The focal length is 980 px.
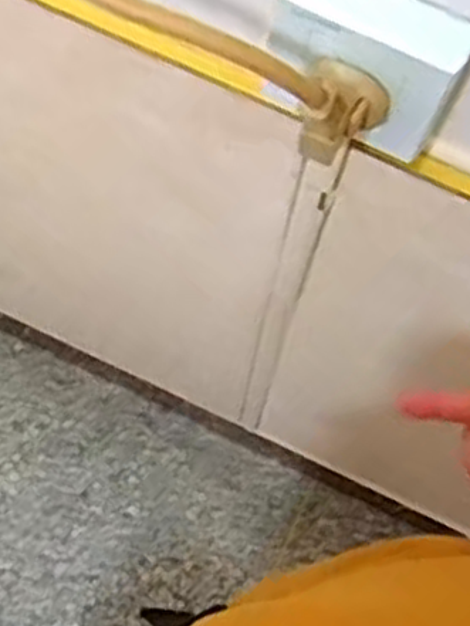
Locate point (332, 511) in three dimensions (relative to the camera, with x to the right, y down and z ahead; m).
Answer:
(0.137, 0.279, 1.363)

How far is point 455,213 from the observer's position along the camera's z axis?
529 mm

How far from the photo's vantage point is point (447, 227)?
0.548 m

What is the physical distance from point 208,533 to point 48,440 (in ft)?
0.863

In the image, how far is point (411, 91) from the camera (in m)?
0.428

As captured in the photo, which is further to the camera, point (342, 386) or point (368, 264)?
point (342, 386)

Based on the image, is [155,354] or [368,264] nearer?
[368,264]

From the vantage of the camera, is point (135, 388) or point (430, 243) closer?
point (430, 243)

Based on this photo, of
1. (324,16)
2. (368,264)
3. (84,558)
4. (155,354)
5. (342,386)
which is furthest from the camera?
(84,558)

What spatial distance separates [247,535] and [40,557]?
28.8cm

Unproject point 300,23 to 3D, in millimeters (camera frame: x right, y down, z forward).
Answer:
(28, -123, 420)

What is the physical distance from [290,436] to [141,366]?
0.685 ft

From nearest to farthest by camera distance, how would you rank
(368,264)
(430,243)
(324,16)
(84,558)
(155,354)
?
(324,16)
(430,243)
(368,264)
(155,354)
(84,558)

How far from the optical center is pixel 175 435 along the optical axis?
4.600 feet

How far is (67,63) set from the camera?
583 mm

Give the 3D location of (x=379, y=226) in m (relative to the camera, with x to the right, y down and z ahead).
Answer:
(0.087, -0.052, 0.586)

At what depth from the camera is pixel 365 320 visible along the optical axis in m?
0.743

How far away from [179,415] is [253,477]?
0.139 meters

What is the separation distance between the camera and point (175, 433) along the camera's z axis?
4.601ft

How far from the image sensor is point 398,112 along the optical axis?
446 mm

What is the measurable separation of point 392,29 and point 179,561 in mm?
1052

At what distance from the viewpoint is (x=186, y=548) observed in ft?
4.430

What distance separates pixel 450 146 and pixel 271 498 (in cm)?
93.8
